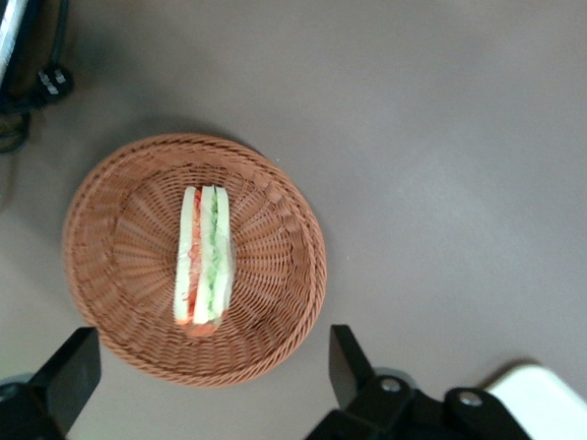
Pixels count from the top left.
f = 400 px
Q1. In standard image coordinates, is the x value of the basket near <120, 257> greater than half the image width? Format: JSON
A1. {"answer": "no"}

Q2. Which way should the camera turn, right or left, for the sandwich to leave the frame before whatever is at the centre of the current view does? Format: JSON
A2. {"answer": "right"}

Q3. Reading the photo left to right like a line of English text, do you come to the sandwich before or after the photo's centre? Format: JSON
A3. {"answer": "before"}

